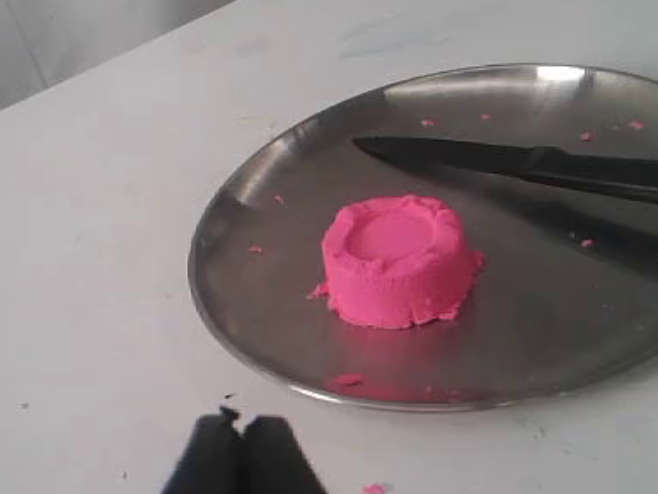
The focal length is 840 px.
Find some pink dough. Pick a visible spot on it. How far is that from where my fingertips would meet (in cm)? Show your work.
Where the fingertips would meet: at (244, 476), depth ≈ 12.0 cm
Pink dough: at (401, 259), depth ≈ 35.0 cm
Forward = object depth - fingertip depth = 35.0 - 12.0 = 23.0 cm
Right of the fingertips ≈ 6.9 cm
Down from the fingertips ≈ -2.9 cm
Total distance = sqrt(forward^2 + right^2 + down^2) = sqrt(23.0^2 + 6.9^2 + (-2.9)^2) = 24.2 cm
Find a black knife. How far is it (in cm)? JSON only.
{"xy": [575, 176], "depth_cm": 36.9}
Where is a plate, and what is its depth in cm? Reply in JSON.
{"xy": [251, 309], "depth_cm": 39.3}
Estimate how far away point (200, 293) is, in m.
0.400
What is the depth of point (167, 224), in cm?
49.1
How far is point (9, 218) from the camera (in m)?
0.563
